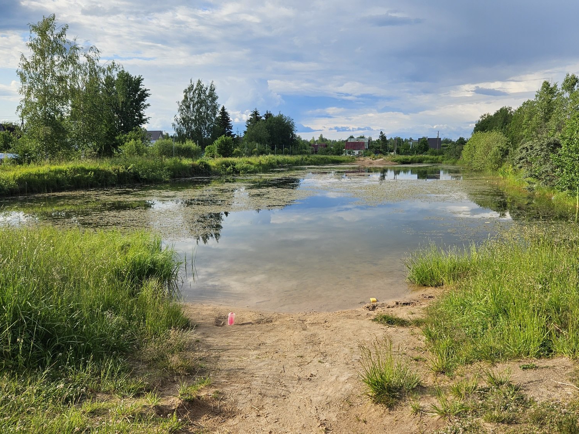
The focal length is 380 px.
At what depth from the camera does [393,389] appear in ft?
9.99

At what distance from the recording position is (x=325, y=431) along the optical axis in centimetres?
279

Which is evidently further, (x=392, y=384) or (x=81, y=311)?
(x=81, y=311)

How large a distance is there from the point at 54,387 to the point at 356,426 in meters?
2.21

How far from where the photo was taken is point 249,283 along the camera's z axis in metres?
7.53

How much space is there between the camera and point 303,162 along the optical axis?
223ft

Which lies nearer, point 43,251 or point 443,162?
point 43,251

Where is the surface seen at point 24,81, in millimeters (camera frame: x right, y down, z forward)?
(-16621, -8590, 26172)

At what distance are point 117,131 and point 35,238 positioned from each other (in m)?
41.6

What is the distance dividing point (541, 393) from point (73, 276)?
4.74 m

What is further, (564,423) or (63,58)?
(63,58)

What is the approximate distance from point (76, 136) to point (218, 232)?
2185 centimetres

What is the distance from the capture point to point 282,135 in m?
77.6

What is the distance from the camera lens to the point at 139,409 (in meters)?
2.86

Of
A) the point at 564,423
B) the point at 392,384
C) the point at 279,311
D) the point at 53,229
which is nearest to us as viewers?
the point at 564,423

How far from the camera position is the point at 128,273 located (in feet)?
21.0

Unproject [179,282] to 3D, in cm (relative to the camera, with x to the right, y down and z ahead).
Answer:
(-208, 126, 764)

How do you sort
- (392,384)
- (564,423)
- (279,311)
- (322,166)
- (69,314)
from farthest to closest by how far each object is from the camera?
(322,166) → (279,311) → (69,314) → (392,384) → (564,423)

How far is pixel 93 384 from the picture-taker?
313 centimetres

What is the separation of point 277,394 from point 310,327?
5.96 feet

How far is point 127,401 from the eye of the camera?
9.72ft

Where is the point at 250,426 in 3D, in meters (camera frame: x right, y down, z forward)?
(-0.28, 1.55, 2.89)

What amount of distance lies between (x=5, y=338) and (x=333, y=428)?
2.64 metres
